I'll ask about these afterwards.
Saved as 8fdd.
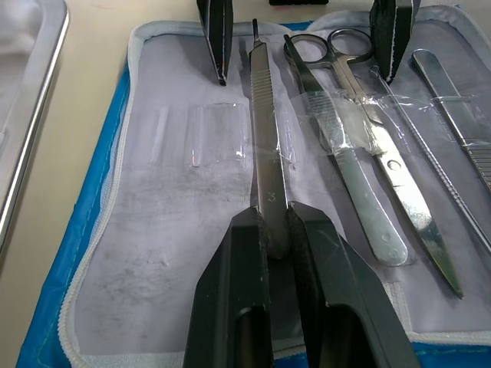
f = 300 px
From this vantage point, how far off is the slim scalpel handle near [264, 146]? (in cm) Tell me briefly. Somewhere near 11.8 centimetres.
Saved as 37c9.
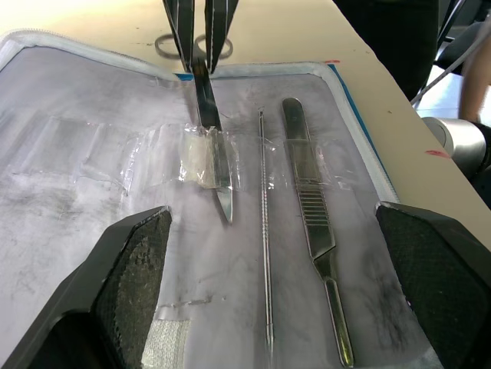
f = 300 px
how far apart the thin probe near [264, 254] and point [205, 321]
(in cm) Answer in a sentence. I get 2.8 centimetres.
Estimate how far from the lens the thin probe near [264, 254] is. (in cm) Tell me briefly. Looks like 10.0 centimetres.
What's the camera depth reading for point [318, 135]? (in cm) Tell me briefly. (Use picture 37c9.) 14.3 centimetres.
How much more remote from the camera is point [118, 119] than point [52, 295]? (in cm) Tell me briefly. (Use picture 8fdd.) by 3.8 centimetres
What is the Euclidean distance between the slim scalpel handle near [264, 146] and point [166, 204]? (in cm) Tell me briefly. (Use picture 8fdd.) Best guess: 4.3 centimetres.
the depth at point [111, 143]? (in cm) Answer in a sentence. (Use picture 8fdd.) That's 12.1 centimetres.
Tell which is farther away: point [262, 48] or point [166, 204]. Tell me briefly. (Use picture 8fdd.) Looks like point [262, 48].
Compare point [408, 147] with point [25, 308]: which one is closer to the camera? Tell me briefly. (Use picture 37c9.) Point [25, 308].
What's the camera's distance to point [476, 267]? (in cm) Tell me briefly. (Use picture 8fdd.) About 9.4 centimetres.
